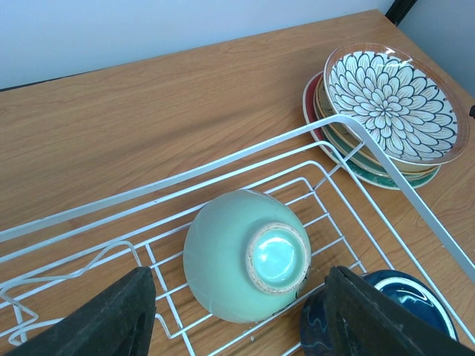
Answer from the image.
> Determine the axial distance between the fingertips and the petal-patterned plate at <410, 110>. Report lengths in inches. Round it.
Approx. 14 inches.
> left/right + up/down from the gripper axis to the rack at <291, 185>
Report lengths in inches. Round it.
3 inches right and 3 inches down.
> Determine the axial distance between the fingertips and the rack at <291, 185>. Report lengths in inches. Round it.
Approx. 10 inches.
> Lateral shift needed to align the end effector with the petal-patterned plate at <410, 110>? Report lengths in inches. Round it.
10 inches right.
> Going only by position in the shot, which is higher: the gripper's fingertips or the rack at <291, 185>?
The rack at <291, 185>.
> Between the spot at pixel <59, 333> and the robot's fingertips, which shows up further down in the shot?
The spot at pixel <59, 333>.
